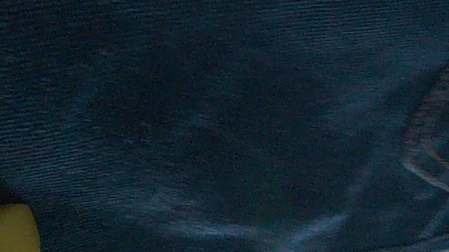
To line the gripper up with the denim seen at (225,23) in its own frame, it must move 3.8 cm up.
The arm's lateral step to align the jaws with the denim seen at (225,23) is 0.6 cm left.
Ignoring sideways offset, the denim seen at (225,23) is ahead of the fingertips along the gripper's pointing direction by 2.2 cm.
